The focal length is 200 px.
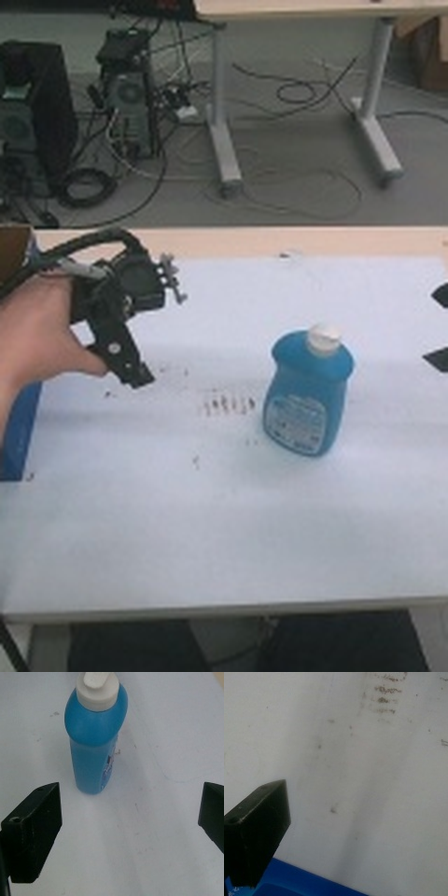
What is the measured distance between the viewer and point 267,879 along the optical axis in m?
0.249

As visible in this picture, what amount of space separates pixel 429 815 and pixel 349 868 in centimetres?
11.3

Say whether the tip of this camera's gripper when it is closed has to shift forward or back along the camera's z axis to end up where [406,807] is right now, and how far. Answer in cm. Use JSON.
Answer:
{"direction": "forward", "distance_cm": 10.9}

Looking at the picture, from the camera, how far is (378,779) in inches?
8.84

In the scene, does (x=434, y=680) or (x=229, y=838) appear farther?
(x=434, y=680)

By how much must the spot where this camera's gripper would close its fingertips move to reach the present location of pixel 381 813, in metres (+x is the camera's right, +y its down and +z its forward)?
(0.034, 0.026, 0.115)

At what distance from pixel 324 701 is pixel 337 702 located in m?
0.015

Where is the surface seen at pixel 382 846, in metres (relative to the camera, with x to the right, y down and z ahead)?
(0.054, 0.073, 0.231)

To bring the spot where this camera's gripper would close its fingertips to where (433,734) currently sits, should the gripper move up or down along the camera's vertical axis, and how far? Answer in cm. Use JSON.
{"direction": "up", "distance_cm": 6.1}

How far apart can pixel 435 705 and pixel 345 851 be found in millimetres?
191

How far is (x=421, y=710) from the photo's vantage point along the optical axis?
208 millimetres

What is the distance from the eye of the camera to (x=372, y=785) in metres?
0.226

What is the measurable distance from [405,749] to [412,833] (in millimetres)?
94

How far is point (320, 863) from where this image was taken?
25.0cm

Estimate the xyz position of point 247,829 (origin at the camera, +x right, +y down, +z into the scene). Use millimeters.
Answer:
(-30, 15, 70)

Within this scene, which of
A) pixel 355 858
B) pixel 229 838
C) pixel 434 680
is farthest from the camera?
pixel 355 858

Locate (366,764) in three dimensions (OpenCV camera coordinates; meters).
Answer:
(0.034, -0.021, 0.226)

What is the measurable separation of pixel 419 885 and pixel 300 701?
9.92 inches

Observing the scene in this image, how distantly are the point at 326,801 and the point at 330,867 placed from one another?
8.2 cm

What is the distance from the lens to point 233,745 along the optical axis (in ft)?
0.848

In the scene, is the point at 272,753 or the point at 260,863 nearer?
the point at 260,863

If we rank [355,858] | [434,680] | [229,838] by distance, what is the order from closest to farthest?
[229,838] < [434,680] < [355,858]

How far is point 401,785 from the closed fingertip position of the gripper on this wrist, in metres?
0.121

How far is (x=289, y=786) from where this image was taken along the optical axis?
24.8 centimetres

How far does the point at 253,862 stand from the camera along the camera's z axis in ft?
0.241

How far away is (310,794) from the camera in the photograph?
243mm
